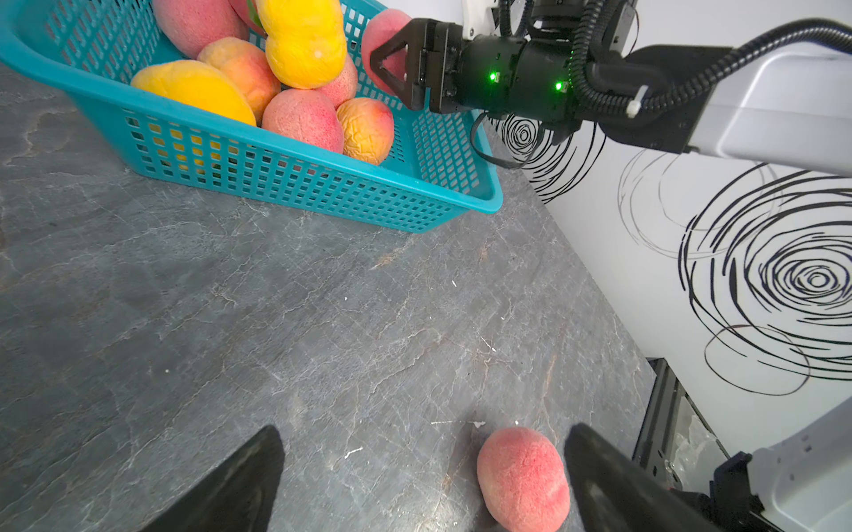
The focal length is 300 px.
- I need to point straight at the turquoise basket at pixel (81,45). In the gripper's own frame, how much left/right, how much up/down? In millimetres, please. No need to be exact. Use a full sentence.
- In the tool frame, pointing the fingers straight at the turquoise basket at pixel (81,45) calls for a shift of 217 millimeters to the left and 122 millimeters up.
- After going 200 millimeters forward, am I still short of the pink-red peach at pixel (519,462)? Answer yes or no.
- no
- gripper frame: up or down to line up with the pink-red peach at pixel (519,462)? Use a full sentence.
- For pointing at the pink-red peach at pixel (519,462), the required vertical shift in gripper coordinates is down.
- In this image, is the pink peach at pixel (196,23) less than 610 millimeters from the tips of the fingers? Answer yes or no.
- yes
